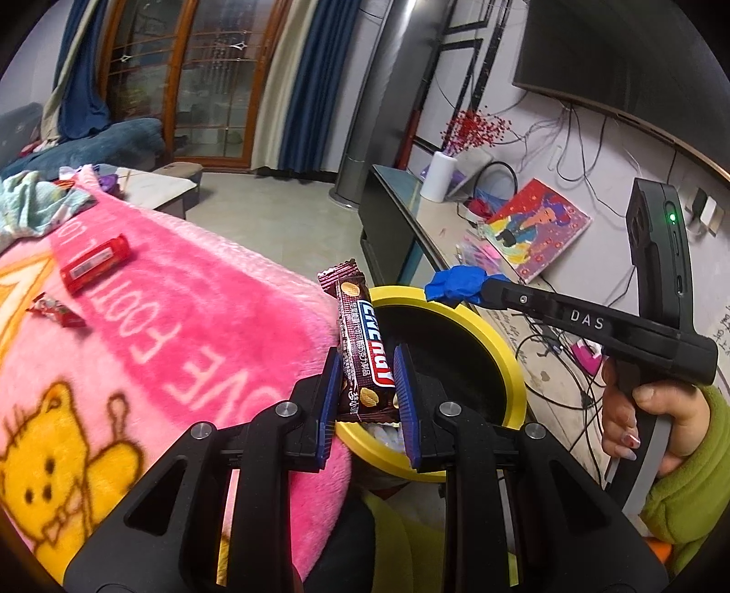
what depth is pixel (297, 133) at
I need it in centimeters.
Approximately 173.5cm.
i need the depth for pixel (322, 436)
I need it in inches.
Approximately 2.8in.
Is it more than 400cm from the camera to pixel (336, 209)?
No.
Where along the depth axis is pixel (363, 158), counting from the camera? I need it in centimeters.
Approximately 170.1cm.
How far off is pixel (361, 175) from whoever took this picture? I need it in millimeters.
Approximately 1769mm.
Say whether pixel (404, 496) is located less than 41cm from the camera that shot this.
No.
